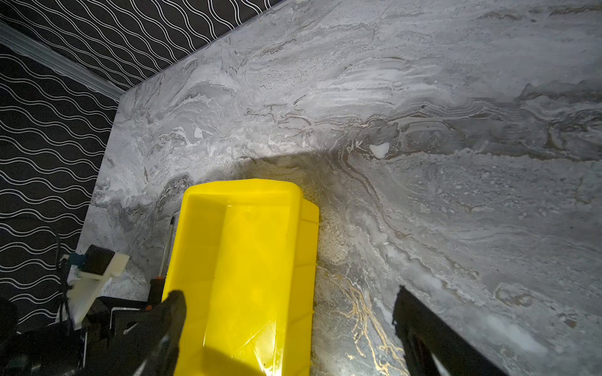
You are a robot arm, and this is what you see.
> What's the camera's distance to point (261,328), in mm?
262 mm.
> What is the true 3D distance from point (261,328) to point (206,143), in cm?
31 cm.
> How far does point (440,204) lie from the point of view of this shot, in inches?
8 in.
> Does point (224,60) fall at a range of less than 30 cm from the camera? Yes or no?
No.
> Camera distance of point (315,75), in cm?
32 cm.
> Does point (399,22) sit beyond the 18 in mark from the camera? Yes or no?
No.
